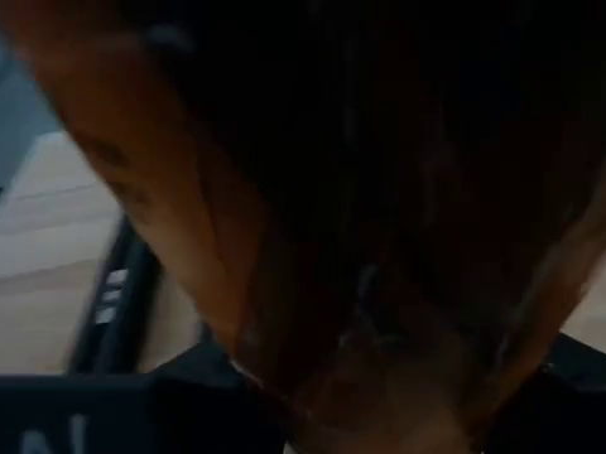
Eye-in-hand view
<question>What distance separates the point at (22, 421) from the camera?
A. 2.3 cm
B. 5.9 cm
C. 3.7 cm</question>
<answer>C</answer>
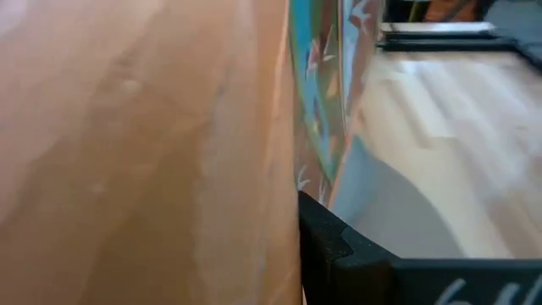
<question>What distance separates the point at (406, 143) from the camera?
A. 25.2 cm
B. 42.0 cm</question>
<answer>B</answer>
